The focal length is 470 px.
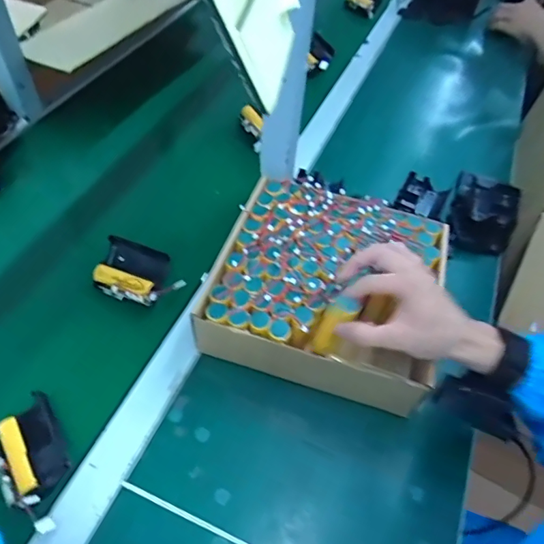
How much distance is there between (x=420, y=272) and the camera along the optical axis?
424 millimetres

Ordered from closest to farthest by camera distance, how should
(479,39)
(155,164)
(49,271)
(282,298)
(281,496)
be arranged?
1. (281,496)
2. (282,298)
3. (155,164)
4. (49,271)
5. (479,39)

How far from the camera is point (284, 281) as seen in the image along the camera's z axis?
1.601 feet

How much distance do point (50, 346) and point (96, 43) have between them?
0.60 meters

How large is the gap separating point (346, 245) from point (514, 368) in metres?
0.21

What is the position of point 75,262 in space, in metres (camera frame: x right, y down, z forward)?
(-0.396, -0.019, 0.940)

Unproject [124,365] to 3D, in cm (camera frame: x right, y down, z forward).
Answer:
(-32.1, 20.2, 101.4)

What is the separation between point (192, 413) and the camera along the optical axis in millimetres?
473

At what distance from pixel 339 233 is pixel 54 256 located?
0.63 m

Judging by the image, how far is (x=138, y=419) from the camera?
469 mm

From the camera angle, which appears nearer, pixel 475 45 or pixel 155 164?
pixel 155 164

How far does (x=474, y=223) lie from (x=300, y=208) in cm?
26.2

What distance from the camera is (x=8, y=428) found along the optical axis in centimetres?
42.9

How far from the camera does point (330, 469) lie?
45.3 centimetres

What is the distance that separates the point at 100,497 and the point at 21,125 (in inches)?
23.97

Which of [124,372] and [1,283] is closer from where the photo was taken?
[1,283]

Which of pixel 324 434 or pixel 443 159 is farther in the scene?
pixel 443 159

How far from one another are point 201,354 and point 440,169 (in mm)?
704

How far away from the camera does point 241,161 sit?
2.514 feet

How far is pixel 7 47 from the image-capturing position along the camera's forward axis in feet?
2.25

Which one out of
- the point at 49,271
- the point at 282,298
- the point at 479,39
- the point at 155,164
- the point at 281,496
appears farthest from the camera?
the point at 479,39

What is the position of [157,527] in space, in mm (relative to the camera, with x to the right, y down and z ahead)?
(-102, 227, 414)

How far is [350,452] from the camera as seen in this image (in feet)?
1.53
